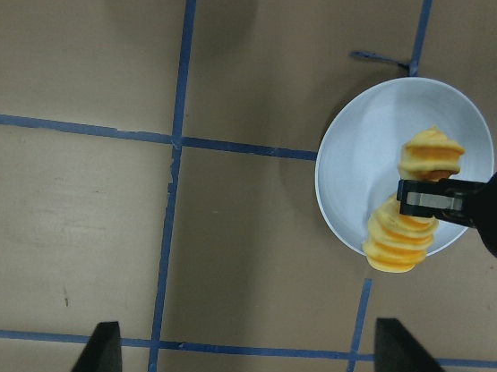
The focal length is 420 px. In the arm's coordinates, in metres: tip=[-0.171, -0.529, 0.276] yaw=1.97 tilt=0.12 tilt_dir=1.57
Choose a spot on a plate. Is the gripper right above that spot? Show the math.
Plate: at (366, 135)
Where the gripper would land: (195, 189)
Gap right in the picture ≈ 0.188 m
Gap up in the picture ≈ 0.055 m
Picture right, in the arm's axes = (cos(yaw), sin(yaw)) = (cos(1.97), sin(1.97)) = (-0.389, 0.921)
Picture up, in the arm's axes = (-sin(yaw), cos(yaw)) = (-0.921, -0.389)
Move = gap right × picture right + gap up × picture up = 0.188 × (-0.389, 0.921) + 0.055 × (-0.921, -0.389) = (-0.124, 0.152) m
Goal = tip + move = (-0.171, -0.529) + (-0.124, 0.152) = (-0.295, -0.377) m
Distance to move = √((-0.124)² + 0.152²) = 0.196 m
Lined up (within 0.02 m)? 0.196 ≥ 0.02, so no
